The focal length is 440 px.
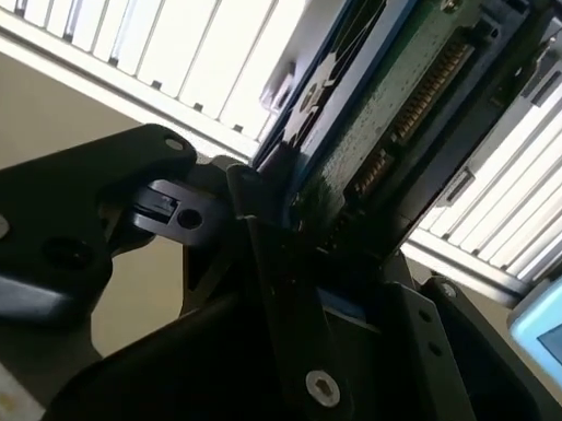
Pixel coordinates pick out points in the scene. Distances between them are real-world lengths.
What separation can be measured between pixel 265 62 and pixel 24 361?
33.8 centimetres

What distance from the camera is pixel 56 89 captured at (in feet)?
4.130

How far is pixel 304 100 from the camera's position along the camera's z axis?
6.75 inches

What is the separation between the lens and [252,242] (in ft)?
0.300

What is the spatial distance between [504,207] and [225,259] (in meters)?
0.392

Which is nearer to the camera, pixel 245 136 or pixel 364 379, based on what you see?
pixel 364 379

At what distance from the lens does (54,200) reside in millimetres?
79

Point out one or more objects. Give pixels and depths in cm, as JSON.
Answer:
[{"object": "disk", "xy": [406, 82], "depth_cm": 10.5}]

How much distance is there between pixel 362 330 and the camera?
9.6cm

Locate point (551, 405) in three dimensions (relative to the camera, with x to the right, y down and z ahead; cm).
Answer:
(5.7, 4.1, 9.0)

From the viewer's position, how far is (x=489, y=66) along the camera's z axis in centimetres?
9.3

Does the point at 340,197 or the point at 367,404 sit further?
the point at 340,197

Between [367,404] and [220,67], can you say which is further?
[220,67]

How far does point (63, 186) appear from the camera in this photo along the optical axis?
8.3 cm

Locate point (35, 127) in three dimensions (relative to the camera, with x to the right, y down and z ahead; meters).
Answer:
(-0.750, -0.255, 1.332)

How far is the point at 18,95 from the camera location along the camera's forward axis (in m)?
1.281

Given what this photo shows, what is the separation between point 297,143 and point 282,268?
7.2 centimetres
